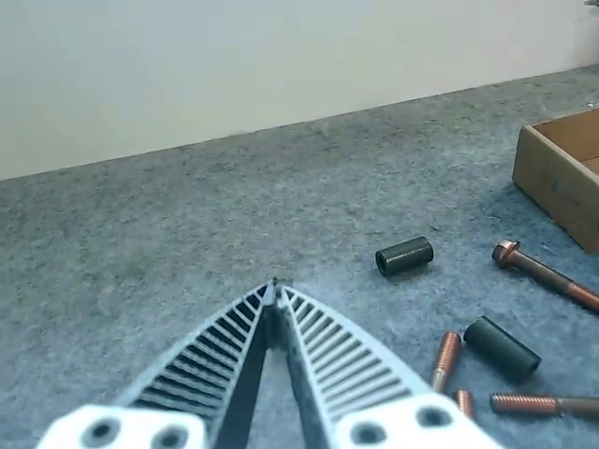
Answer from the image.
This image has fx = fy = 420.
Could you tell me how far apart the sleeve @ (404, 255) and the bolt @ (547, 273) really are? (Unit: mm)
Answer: 85 mm
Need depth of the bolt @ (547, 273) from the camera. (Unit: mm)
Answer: 257 mm
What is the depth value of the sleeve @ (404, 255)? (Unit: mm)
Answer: 274 mm
